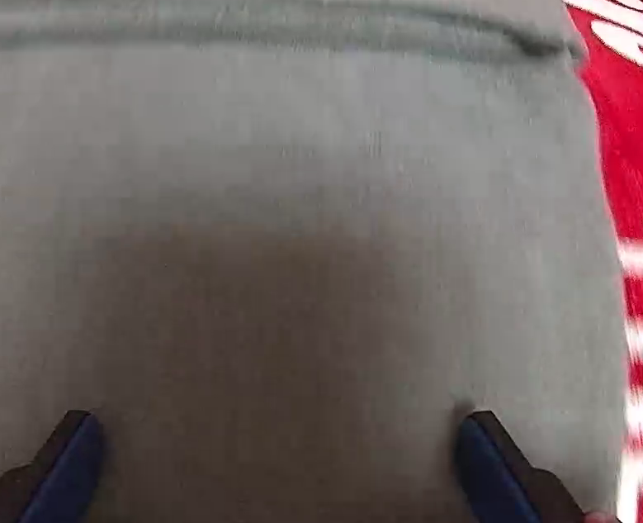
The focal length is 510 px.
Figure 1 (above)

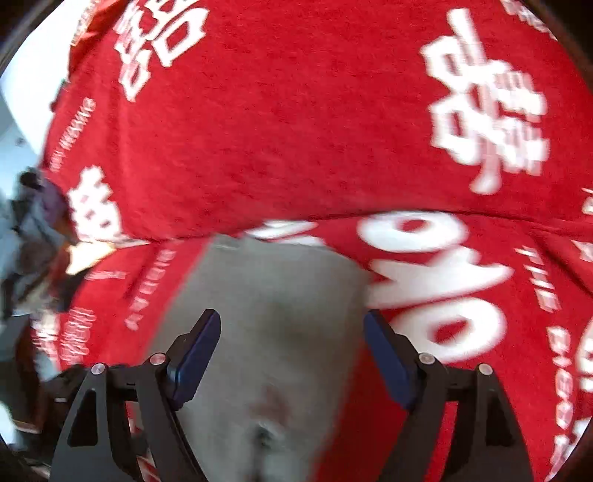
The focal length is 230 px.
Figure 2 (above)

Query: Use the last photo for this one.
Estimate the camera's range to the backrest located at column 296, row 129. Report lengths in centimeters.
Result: 21.8 cm
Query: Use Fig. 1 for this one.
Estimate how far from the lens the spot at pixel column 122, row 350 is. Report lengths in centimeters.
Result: 13.4 cm
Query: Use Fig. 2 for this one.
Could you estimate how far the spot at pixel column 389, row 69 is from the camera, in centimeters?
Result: 14.8 cm
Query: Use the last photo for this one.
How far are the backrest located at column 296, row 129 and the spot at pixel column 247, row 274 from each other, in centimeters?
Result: 17.7 cm
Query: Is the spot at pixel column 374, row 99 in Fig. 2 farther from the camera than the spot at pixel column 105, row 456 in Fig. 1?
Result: yes
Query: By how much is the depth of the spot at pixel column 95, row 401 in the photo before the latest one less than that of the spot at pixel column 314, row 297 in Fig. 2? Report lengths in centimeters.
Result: 9.7 cm
